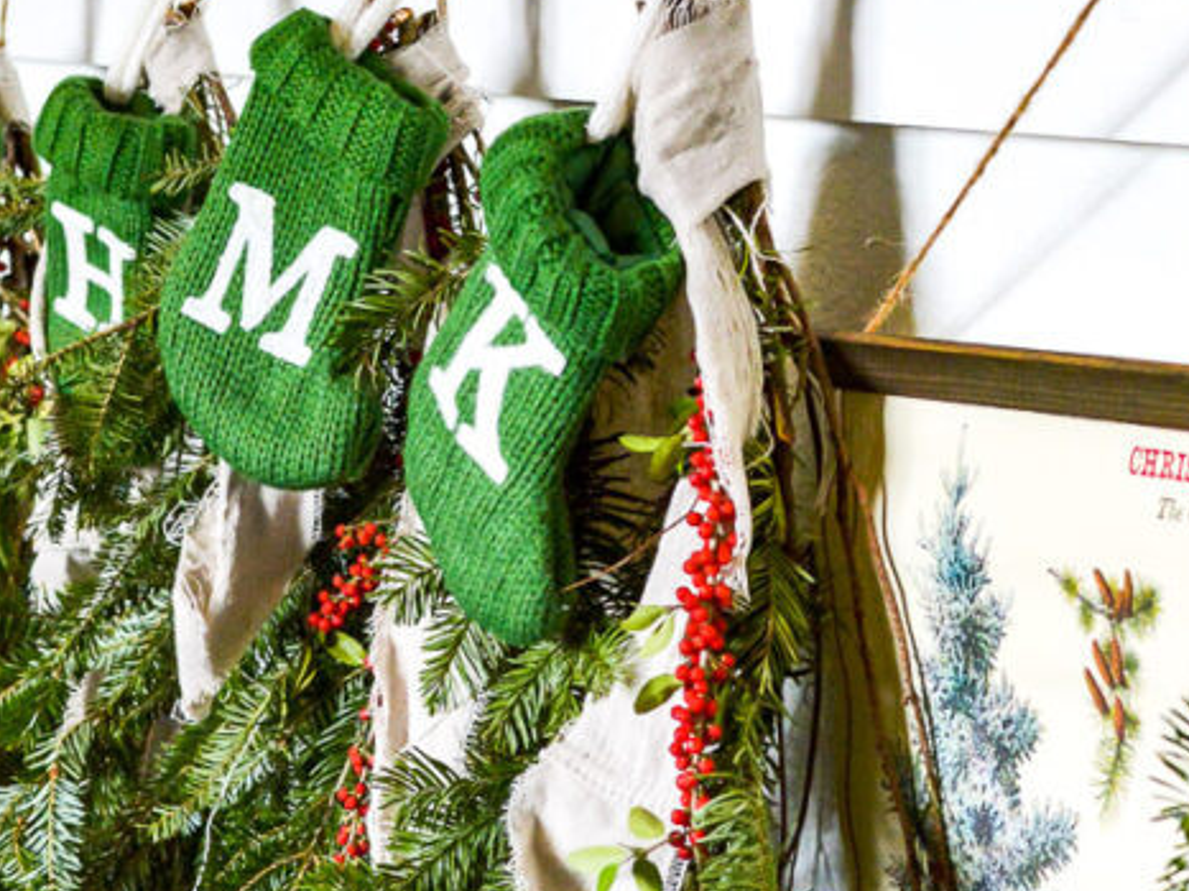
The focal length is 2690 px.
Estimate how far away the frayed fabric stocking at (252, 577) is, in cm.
107.5
